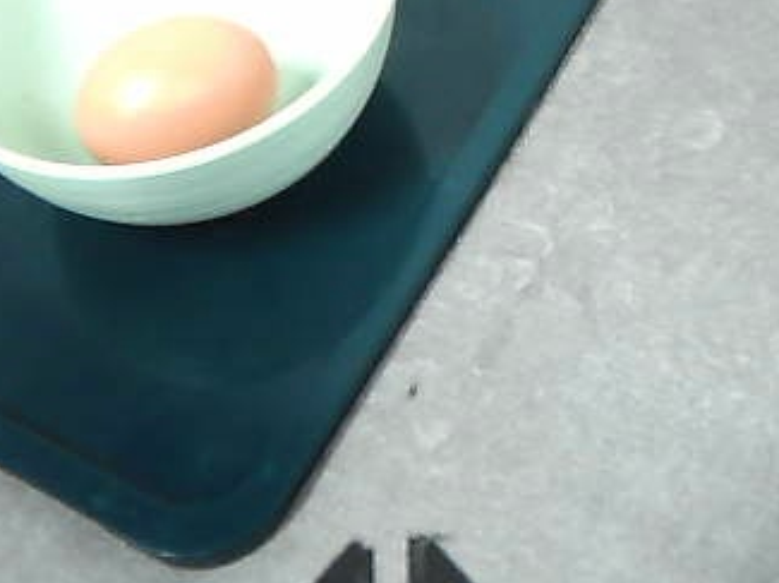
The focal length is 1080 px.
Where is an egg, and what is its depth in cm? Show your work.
Pixel: (178, 87)
Edge pixels: (72, 120), (270, 54)
Apparent size = √((270 − 72)² + (120 − 54)²) = 209 px
True size ≈ 6.0 cm
Distance from the camera = focal length × true size ÷ apparent size = 1080 × 6.0 ÷ 209 = 31.0 cm
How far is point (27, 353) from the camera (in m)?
0.305
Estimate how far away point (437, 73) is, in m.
0.338
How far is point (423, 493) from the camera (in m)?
0.276
